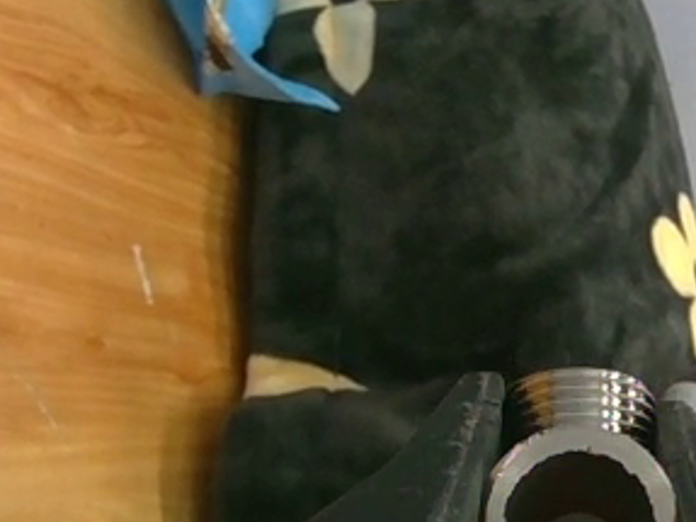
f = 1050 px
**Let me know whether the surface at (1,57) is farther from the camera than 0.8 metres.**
nope

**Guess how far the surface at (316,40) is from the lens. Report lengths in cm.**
Estimated at 58.9 centimetres.

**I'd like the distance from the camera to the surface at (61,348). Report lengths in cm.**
42.6 centimetres or so.

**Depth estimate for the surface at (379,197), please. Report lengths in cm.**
52.6 centimetres from the camera.

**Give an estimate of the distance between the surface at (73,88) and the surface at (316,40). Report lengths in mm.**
Estimated: 157 millimetres.

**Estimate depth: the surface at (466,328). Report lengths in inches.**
Looks like 19.4 inches.

